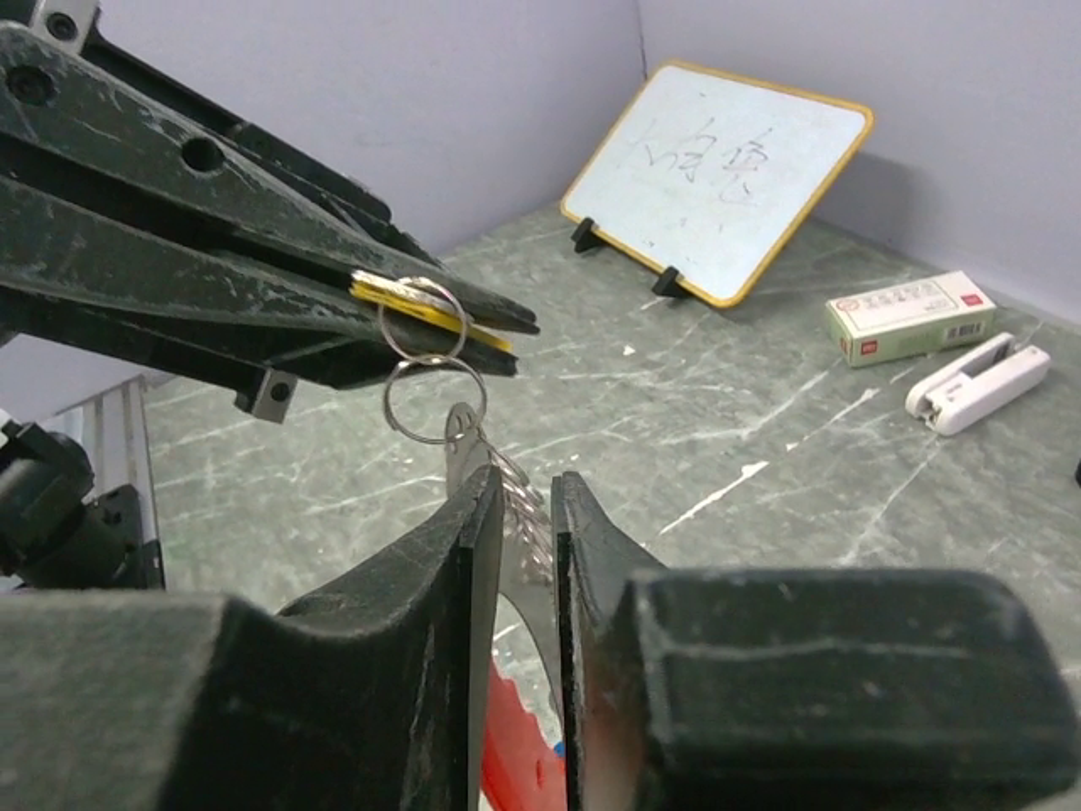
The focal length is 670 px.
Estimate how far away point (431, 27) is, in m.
0.716
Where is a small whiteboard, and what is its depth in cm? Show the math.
Position in the image: (715, 164)
Edge pixels: (646, 264), (772, 86)
Span in pixels = √((772 - 646)² + (264 - 86)²) = 218 px
Physical span ≈ 21.1 cm
Distance from the camera = focal length × physical span / span in pixels = 670 × 21.1 / 218 = 64.8 cm
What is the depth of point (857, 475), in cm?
46.5
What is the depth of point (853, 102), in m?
0.582
